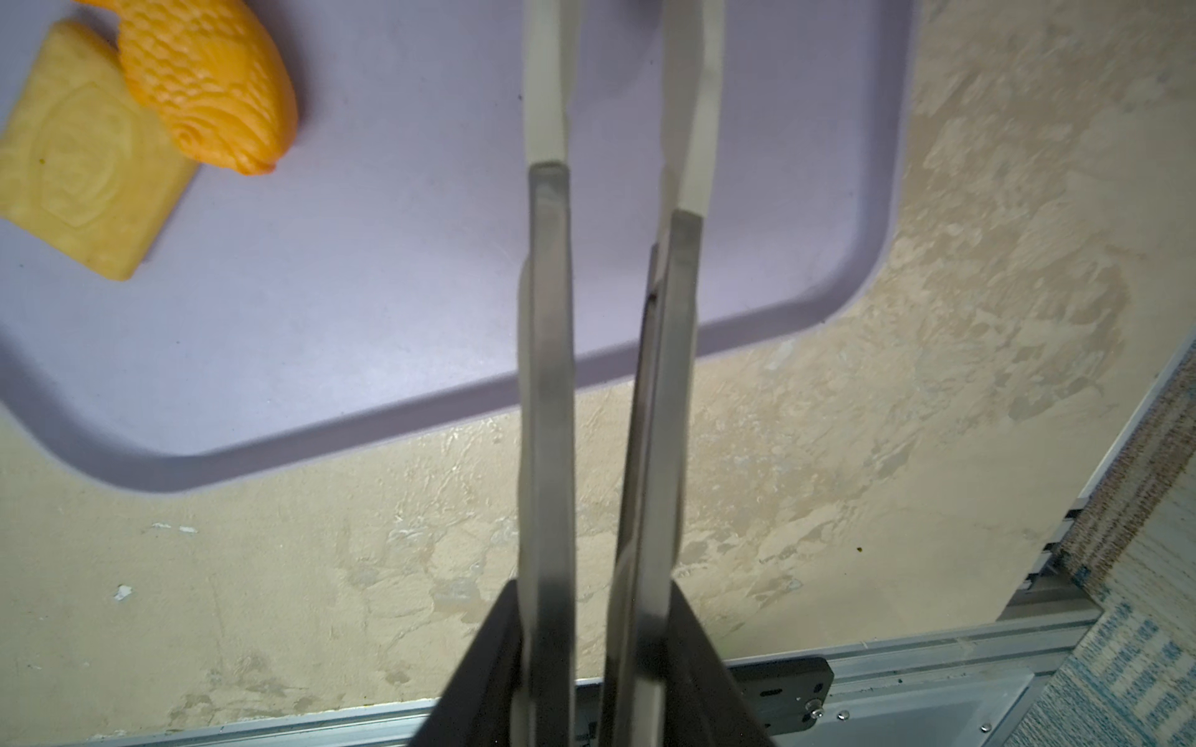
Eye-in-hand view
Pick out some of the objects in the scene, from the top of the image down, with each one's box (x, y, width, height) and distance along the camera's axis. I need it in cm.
1. light purple tray: [0, 0, 916, 492], 15.1 cm
2. orange plastic fish: [80, 0, 218, 175], 10.9 cm

